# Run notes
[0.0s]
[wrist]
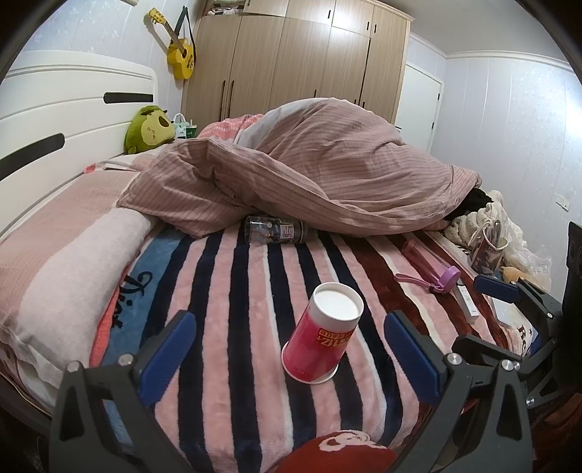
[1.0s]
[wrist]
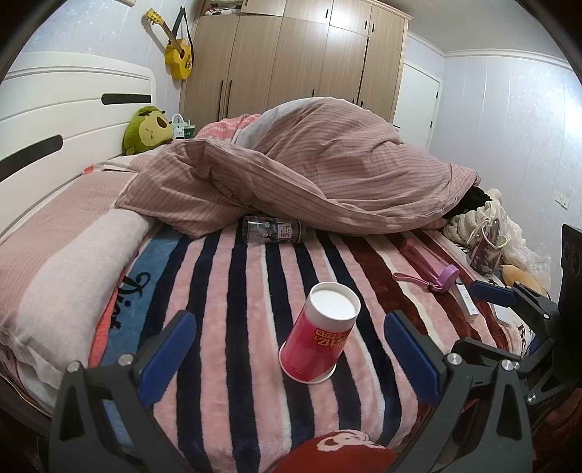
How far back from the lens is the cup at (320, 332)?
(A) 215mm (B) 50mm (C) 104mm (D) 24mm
A
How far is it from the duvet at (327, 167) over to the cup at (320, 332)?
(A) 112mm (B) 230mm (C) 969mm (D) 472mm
D
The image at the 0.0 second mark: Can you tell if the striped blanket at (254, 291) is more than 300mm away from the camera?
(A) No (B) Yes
B
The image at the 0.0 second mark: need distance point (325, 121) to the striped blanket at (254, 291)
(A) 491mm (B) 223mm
A
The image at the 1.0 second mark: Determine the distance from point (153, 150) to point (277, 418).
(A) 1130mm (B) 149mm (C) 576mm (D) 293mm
A
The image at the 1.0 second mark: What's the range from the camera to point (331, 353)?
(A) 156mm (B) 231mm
B
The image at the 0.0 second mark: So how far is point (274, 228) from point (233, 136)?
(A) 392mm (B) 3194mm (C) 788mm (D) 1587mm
A
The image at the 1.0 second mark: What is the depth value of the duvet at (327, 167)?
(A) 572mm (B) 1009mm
A
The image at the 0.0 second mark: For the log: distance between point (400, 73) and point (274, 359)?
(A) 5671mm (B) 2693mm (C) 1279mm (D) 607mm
B
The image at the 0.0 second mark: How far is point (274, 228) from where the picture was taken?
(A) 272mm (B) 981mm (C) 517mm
C
